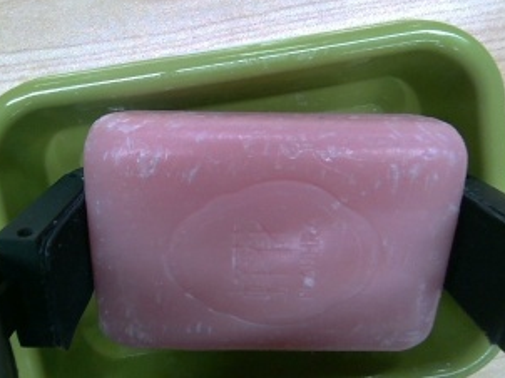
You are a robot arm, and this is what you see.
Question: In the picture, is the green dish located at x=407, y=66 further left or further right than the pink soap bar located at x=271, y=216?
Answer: right

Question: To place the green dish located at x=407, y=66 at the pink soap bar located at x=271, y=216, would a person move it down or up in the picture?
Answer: down

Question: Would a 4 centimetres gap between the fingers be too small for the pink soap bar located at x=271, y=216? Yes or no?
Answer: yes

